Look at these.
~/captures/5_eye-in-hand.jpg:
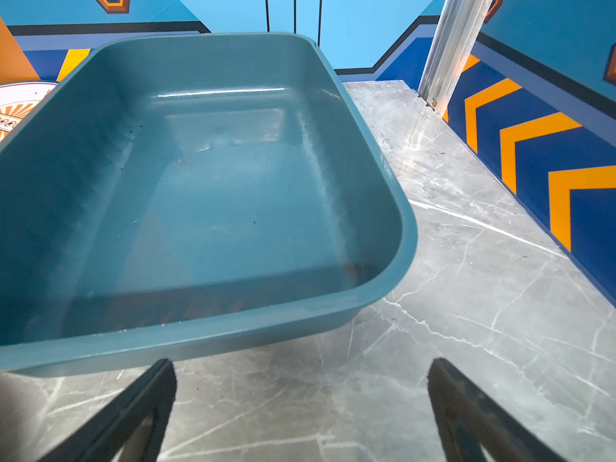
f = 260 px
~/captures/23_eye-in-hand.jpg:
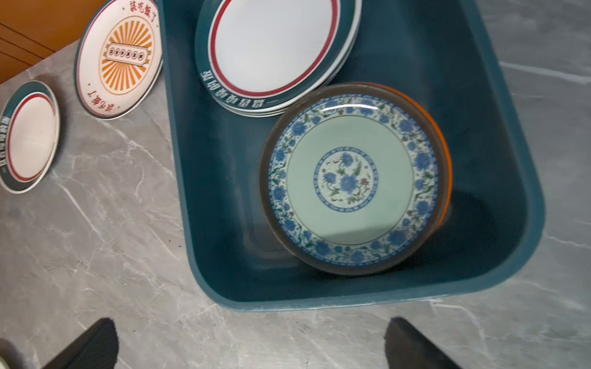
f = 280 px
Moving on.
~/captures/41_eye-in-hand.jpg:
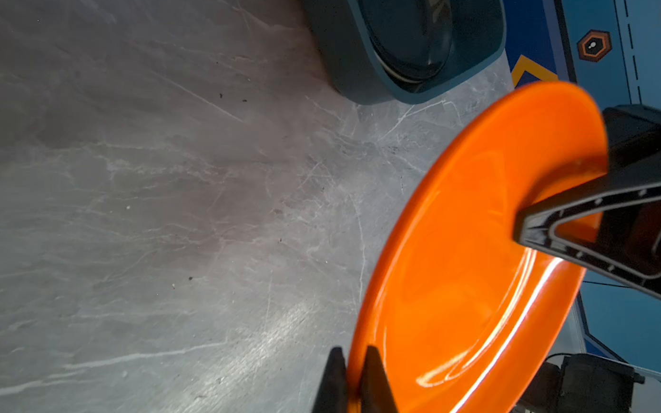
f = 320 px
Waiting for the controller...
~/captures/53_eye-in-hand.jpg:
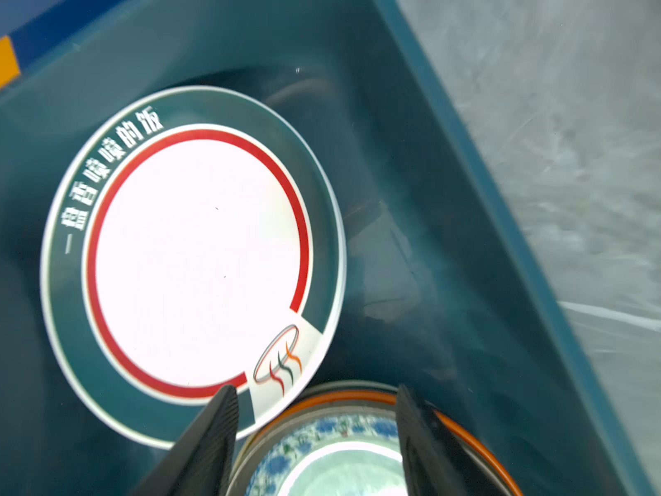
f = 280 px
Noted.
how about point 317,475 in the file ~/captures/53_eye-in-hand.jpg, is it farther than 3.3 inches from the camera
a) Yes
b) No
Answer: a)
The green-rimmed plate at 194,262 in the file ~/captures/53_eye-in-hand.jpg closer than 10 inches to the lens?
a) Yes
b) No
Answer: a)
